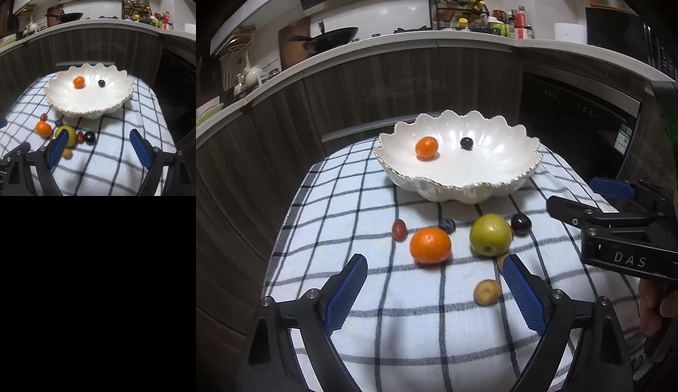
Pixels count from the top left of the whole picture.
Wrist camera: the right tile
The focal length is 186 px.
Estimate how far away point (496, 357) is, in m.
0.119
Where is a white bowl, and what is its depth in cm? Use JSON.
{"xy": [467, 193], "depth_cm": 20.6}
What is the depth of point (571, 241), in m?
0.197
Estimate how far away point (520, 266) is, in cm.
9.1
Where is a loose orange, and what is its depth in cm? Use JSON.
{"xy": [430, 246], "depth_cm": 18.0}
